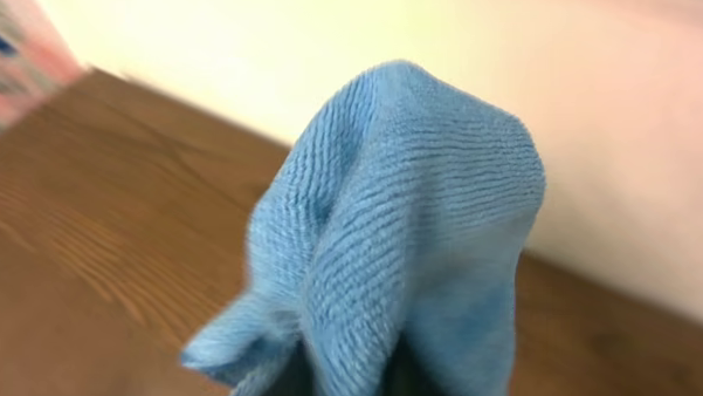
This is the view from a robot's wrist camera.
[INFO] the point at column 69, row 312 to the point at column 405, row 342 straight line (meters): 0.61
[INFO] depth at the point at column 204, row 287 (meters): 0.53
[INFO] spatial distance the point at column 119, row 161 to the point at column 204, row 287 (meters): 0.31
